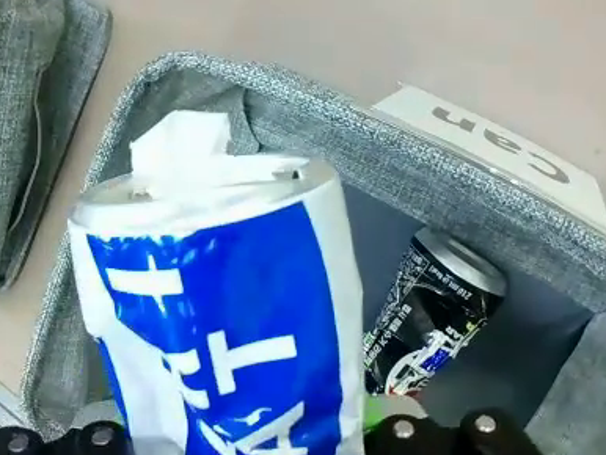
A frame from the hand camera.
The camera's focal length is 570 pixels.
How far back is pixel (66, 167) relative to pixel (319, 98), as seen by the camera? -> Approximately 13.2 cm.
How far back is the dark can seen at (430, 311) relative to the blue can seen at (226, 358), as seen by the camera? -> Approximately 16.1 cm.
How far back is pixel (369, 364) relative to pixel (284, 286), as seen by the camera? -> Approximately 17.7 cm.
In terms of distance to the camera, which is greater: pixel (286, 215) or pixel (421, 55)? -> Farther: pixel (421, 55)
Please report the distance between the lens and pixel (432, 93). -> That's 28.6 cm.
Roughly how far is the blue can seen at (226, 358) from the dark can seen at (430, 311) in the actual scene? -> ~17.6 cm
